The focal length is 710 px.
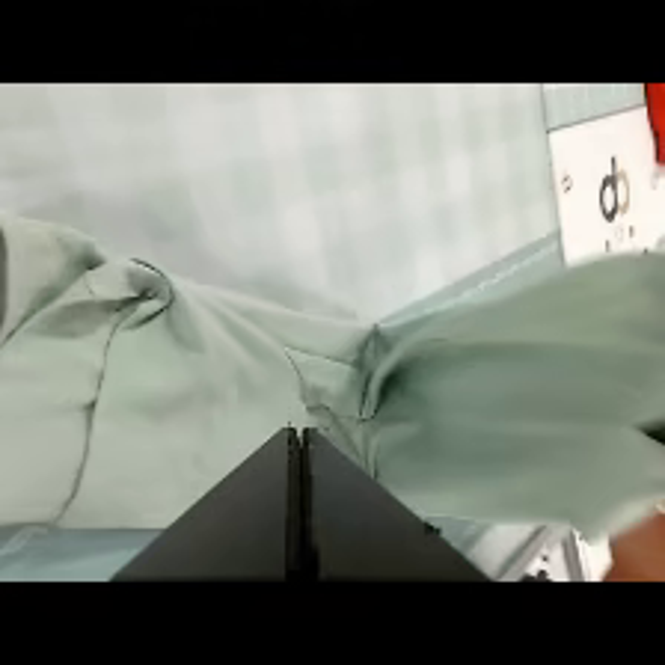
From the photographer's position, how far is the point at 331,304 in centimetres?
57.4

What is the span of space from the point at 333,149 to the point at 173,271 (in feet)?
0.598

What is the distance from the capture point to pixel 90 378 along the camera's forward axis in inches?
16.86

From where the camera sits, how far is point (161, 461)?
468mm

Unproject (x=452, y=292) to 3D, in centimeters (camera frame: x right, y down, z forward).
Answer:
(14.0, -5.0, 69.7)

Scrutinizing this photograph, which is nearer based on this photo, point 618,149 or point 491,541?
point 491,541

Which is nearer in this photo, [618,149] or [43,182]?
[43,182]

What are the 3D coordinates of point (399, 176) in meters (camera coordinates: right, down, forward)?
(0.079, -0.147, 0.628)

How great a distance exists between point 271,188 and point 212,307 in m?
0.101

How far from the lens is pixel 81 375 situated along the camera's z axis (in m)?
0.424

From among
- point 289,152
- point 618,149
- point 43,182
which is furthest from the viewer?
point 618,149

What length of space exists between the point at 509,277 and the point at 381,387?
0.260m

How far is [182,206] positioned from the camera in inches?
18.31

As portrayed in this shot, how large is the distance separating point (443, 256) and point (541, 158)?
231 millimetres

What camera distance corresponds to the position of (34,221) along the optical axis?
0.394 metres

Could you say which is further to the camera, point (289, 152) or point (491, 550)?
point (491, 550)

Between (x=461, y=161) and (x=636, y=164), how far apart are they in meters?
0.463

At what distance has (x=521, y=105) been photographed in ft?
2.557

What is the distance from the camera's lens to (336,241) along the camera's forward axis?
0.575 meters

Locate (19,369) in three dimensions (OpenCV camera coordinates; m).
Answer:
(-0.162, 0.014, 0.397)

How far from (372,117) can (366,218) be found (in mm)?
84

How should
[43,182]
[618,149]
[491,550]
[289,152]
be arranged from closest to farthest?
[43,182] < [289,152] < [491,550] < [618,149]

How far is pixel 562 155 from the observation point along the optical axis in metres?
0.855
